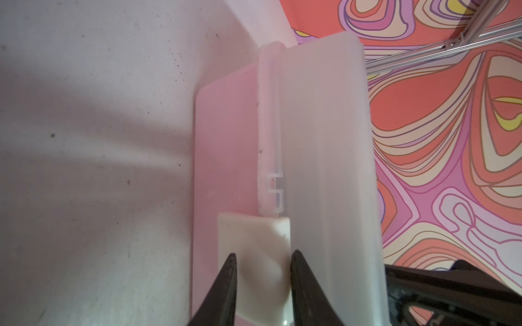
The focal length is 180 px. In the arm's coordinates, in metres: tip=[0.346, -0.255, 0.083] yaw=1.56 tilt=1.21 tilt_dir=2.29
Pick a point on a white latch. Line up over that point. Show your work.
White latch: pixel (254, 240)
Where the gripper would land: (261, 265)
Error right in the image ≈ -0.007 m
Error up in the image ≈ 0.013 m
Image right, in the arm's axes = (cos(yaw), sin(yaw)) = (cos(1.56), sin(1.56)) = (0.011, 1.000)
Image up, in the arm's axes = (-sin(yaw), cos(yaw)) = (-1.000, 0.011)
Move = error right × image right + error up × image up = -0.007 × (0.011, 1.000) + 0.013 × (-1.000, 0.011) = (-0.013, -0.007) m
Target = tip + move = (0.346, -0.255) + (-0.013, -0.007) = (0.333, -0.262) m
Length of the move = √((-0.013)² + (-0.007)²) = 0.015 m
Already lined up (within 0.02 m)? 0.015 < 0.02, so yes
